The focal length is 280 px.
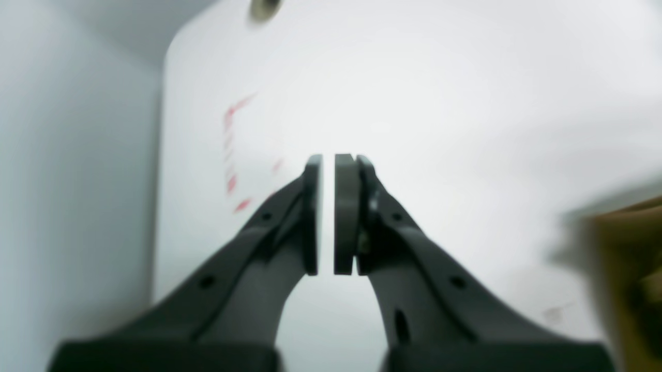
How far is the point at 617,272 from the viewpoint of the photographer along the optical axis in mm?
185

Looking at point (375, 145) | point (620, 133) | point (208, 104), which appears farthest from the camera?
point (208, 104)

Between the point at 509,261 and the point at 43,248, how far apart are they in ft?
2.142

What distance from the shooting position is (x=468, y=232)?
233 millimetres

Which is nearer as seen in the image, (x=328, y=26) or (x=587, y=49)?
(x=587, y=49)

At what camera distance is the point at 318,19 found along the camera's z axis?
376 mm

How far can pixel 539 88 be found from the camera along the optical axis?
23.3 cm

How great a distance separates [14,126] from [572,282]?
76.6 cm

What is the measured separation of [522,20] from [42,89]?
74.9cm

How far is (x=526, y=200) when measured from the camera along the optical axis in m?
0.220

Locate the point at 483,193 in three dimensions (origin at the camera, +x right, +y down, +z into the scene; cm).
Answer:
(12.3, 0.4, 23.5)

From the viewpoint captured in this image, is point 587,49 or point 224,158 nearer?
point 587,49

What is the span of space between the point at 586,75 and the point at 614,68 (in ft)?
0.059

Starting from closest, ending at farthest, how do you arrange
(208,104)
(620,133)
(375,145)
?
(620,133) → (375,145) → (208,104)

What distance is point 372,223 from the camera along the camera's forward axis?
0.091 metres

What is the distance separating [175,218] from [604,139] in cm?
48.6

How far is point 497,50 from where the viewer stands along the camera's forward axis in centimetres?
25.8

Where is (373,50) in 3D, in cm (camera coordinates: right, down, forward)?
(4.3, -15.9, 32.2)

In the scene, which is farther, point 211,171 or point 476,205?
point 211,171

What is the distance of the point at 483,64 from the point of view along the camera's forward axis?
26.1 centimetres

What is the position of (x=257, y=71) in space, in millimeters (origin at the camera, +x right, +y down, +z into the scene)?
(-115, -170, 406)

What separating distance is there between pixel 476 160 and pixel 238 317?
9.35 inches

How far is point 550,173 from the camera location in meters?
0.216
